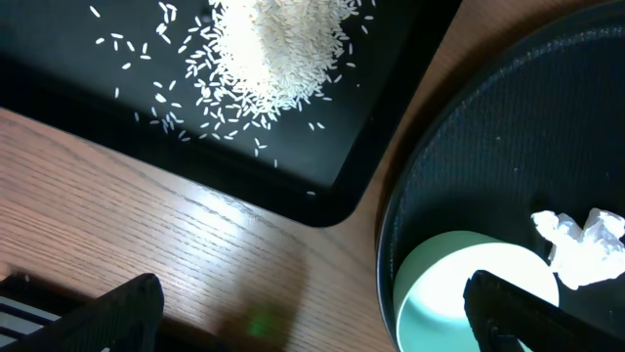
Q1. Suppose you tipped the photo onto its side so its top edge faced right. Which of the light-blue cup near column 441, row 336 or the tissue near column 587, row 255 would sit nearer the right edge?
A1. the tissue

Q2. With the camera's rightward direction counted as positive, is the sideways correction the gripper needs to line up with the light-blue cup near column 441, row 336 negative or positive?
A2. positive

Q3. To nudge the tissue near column 587, row 255 with the gripper, which way should the gripper head, right or left, from the camera's view?
A3. right

Q4. If this photo were flipped horizontally, which side of the light-blue cup near column 441, row 336 would the tissue near column 587, row 255 appear on, right or left?
A4. left

